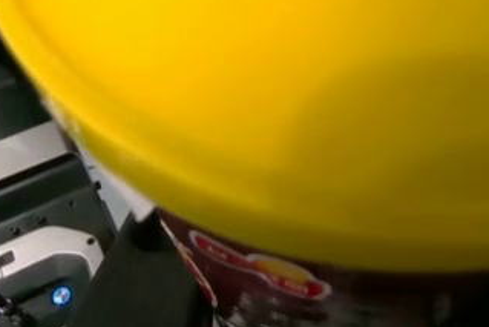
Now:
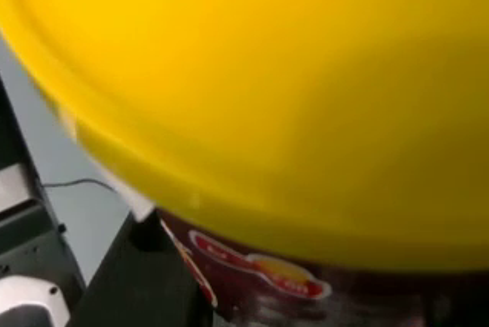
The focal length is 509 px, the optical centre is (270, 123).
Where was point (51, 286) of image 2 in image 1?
[88, 237]
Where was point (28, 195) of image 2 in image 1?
[66, 149]
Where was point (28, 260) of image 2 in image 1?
[64, 212]
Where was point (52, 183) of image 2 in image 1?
hidden
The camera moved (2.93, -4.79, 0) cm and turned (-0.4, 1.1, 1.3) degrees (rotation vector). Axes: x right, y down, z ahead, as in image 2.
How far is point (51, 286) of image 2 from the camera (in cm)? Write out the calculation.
Match in image 1: (88, 237)
Lens distortion: small
Without the rotation = (88, 237) rotated by (0.4, -1.1, -1.3) degrees = (80, 238)
Disparity in y = 238 - 286 = -48 px
Pixels from centre = 238 - 123 = 115 px
Depth = (focal length × move down - pixels from centre × move ahead) / disparity = (509 × (-4.79) - 115 × 0) / (-48) = (-2438.11 - 0) / (-48) = -2438.11 / (-48) = 50.8 cm
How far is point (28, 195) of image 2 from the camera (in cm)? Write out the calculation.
Match in image 1: (66, 149)
Lens distortion: small
Without the rotation = (66, 149) rotated by (0.4, -1.1, -1.3) degrees = (55, 150)
Disparity in y = 150 - 195 = -45 px
Pixels from centre = 150 - 123 = 27 px
Depth = (focal length × move down - pixels from centre × move ahead) / disparity = (509 × (-4.79) - 27 × 0) / (-45) = (-2438.11 - 0) / (-45) = -2438.11 / (-45) = 54.2 cm
